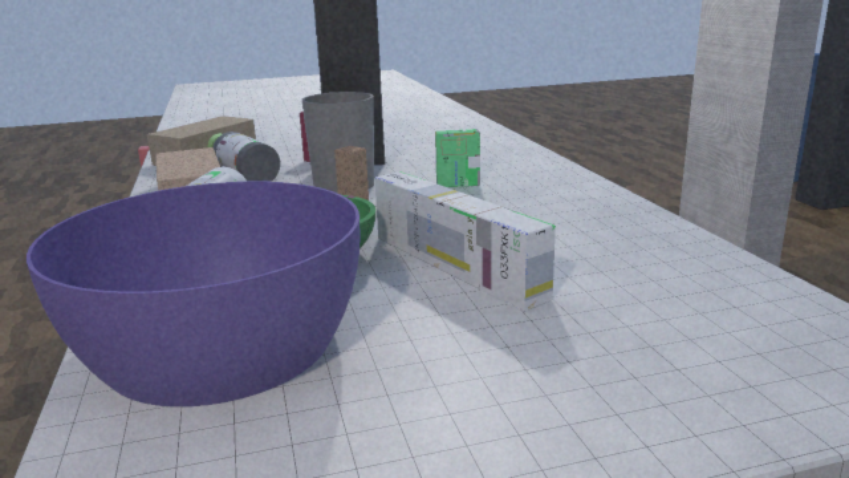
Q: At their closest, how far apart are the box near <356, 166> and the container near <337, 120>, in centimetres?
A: 2.5 centimetres
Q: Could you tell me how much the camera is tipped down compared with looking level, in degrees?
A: 21°
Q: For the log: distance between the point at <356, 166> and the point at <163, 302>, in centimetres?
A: 36.2 centimetres
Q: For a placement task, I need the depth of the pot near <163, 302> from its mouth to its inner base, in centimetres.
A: 7.4 centimetres
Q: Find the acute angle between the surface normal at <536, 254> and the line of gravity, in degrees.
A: 90°
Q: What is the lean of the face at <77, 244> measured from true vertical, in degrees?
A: 6°
